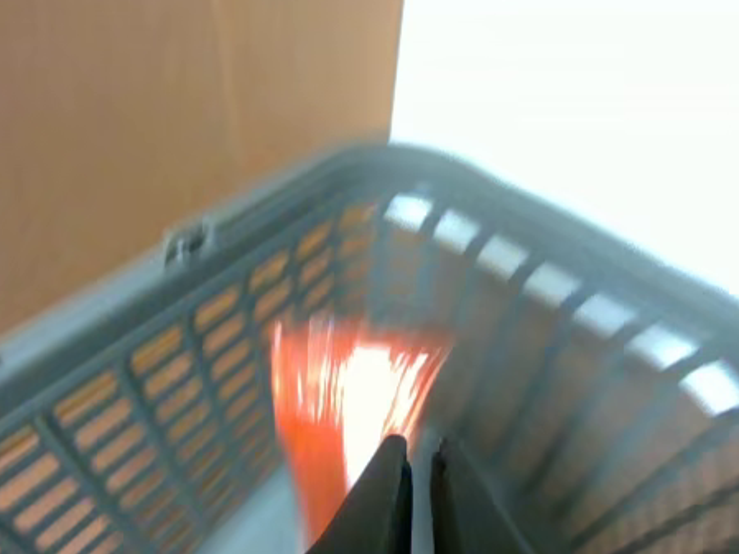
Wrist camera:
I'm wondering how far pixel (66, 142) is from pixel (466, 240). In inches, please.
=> Roughly 10.2 inches.
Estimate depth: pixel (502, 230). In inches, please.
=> Roughly 12.6 inches.
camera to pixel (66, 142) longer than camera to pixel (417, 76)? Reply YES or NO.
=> NO.
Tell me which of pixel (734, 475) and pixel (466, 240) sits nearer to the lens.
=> Pixel (734, 475).
